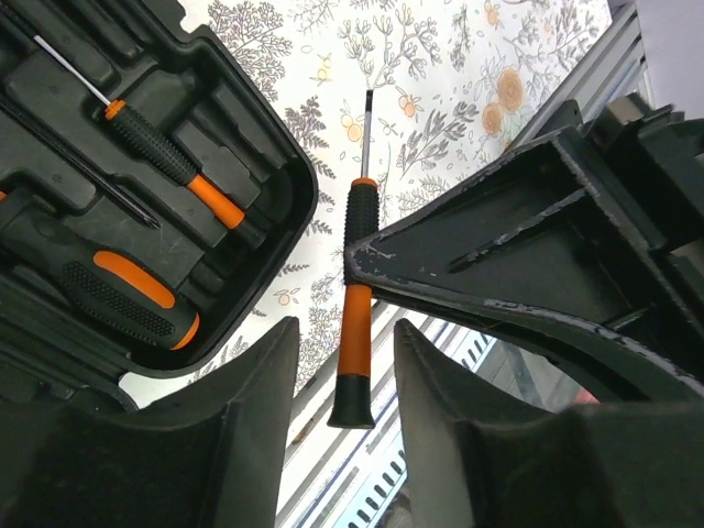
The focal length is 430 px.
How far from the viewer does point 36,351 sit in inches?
6.88

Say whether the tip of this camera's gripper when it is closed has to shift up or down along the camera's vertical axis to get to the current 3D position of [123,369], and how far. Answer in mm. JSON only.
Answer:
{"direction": "down", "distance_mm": 27}

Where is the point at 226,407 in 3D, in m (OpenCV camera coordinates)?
(-0.022, 0.023, 0.071)

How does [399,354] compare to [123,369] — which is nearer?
[399,354]

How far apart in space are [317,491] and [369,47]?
0.317m

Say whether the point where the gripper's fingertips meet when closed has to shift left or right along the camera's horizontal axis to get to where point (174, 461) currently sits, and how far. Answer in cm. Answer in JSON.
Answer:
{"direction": "left", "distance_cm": 1.7}

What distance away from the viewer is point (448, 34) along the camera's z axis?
13.61 inches

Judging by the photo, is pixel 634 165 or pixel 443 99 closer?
pixel 634 165

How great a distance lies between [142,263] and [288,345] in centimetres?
12.5

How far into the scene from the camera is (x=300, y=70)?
0.269 m

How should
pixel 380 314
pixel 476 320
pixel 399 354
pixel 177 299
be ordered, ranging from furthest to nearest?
1. pixel 380 314
2. pixel 177 299
3. pixel 476 320
4. pixel 399 354

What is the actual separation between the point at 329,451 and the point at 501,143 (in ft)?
1.015

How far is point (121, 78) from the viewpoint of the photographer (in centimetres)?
19.3

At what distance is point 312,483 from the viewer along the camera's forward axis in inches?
11.87

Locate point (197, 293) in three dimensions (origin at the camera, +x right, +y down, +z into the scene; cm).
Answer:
(-8.6, 1.2, 23.2)

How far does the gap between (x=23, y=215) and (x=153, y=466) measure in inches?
6.64

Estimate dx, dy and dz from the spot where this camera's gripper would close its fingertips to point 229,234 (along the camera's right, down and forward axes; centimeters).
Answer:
(-6.4, -3.8, 8.1)

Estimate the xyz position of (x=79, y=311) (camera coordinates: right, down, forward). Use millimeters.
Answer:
(-120, 18, 186)

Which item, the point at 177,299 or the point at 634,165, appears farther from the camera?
the point at 177,299

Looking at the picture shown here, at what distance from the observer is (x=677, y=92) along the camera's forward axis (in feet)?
1.911

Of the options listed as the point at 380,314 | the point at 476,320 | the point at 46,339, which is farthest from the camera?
the point at 380,314

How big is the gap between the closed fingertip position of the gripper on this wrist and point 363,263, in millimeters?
22

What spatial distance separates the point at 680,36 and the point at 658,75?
5.1 centimetres

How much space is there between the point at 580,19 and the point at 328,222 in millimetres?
406

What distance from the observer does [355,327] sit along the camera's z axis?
0.145 meters

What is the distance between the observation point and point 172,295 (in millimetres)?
201

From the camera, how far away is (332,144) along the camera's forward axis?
0.288 metres
